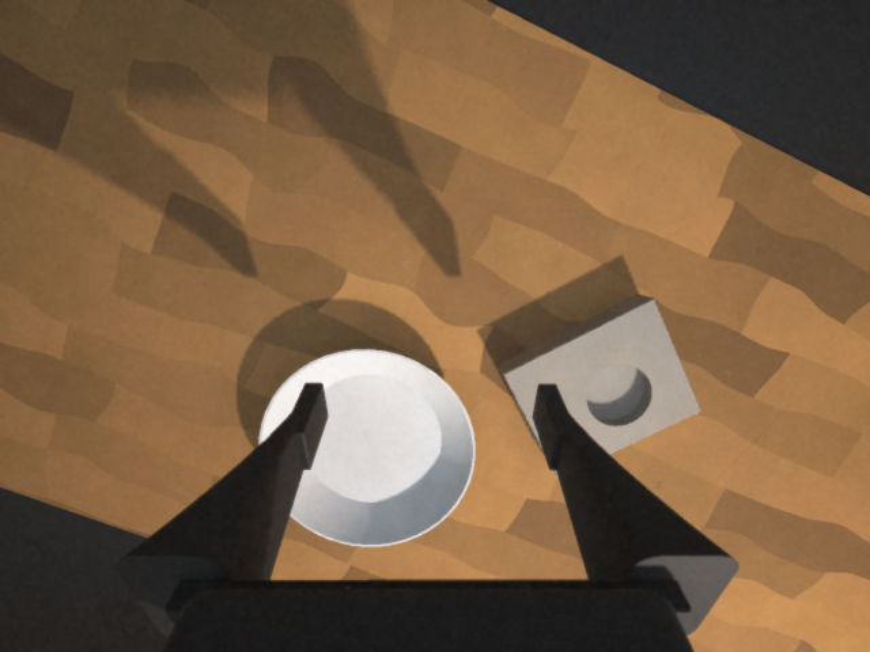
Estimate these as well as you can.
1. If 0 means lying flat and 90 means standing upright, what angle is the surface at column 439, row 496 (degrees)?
41 deg.
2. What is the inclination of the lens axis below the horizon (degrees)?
78 deg.
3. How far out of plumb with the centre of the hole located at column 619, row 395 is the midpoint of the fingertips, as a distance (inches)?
3.3 inches.
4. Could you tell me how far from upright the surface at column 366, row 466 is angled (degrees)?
90 deg.
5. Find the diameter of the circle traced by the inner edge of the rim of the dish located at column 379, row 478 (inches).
3.7 inches.
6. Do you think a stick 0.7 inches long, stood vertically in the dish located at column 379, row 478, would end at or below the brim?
No.
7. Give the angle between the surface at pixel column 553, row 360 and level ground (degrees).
0 deg.
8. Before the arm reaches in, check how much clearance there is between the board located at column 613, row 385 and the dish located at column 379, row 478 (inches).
0.8 inches.
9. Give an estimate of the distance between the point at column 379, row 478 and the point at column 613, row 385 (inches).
4.6 inches.
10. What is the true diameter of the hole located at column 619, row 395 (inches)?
1.1 inches.
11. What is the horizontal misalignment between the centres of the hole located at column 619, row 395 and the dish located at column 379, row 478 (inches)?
4.5 inches.
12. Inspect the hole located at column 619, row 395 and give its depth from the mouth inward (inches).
0.3 inches.
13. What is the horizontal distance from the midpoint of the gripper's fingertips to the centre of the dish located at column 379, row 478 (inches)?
1.8 inches.
